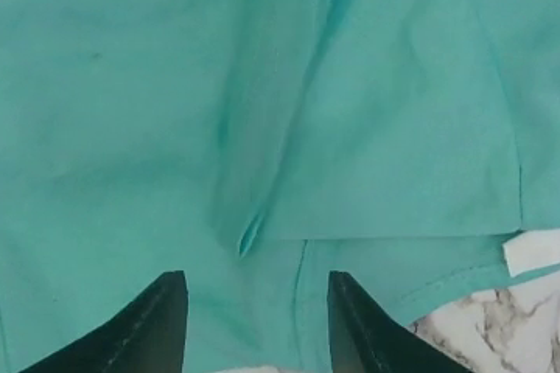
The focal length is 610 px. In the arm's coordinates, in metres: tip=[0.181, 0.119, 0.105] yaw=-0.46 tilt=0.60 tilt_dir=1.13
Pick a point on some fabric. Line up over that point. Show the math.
Fabric: at (87, 61)
Going straight down, the gripper lands at: (268, 190)
Gap right in the image ≈ -0.066 m
Gap up in the image ≈ 0.050 m
Image right, in the arm's axes = (cos(yaw), sin(yaw)) = (cos(-0.46), sin(-0.46)) = (0.896, -0.444)
Image up, in the arm's axes = (-sin(yaw), cos(yaw)) = (0.444, 0.896)
Move = gap right × image right + gap up × image up = -0.066 × (0.896, -0.444) + 0.050 × (0.444, 0.896) = (-0.037, 0.074) m
Goal = tip + move = (0.181, 0.119) + (-0.037, 0.074) = (0.144, 0.193) m
Distance to move = √((-0.037)² + 0.074²) = 0.083 m
Lined up to begin with (within 0.02 m)? 0.083 ≥ 0.02, so no
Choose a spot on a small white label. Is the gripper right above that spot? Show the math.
Small white label: at (534, 249)
Going straight down, the gripper lands at: (268, 190)
Gap right in the image ≈ 0.106 m
Gap up in the image ≈ -0.025 m
Image right, in the arm's axes = (cos(yaw), sin(yaw)) = (cos(-0.46), sin(-0.46)) = (0.896, -0.444)
Image up, in the arm's axes = (-sin(yaw), cos(yaw)) = (0.444, 0.896)
Move = gap right × image right + gap up × image up = 0.106 × (0.896, -0.444) + (-0.025) × (0.444, 0.896) = (0.084, -0.069) m
Goal = tip + move = (0.181, 0.119) + (0.084, -0.069) = (0.265, 0.050) m
Distance to move = √(0.084² + (-0.069)²) = 0.109 m
Lined up (within 0.02 m)? 0.109 ≥ 0.02, so no
